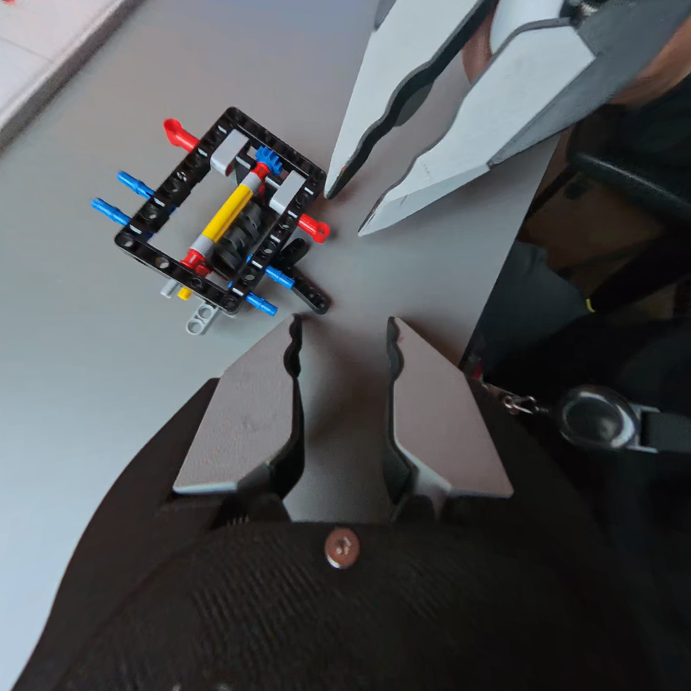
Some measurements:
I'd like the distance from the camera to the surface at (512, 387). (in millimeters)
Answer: 211 millimeters
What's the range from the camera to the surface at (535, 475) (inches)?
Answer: 2.6 inches
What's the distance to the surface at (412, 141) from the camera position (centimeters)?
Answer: 19.0 centimeters
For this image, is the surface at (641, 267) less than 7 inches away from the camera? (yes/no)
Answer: no
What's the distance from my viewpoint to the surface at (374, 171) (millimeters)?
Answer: 182 millimeters
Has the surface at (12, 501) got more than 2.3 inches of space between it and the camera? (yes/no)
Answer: yes
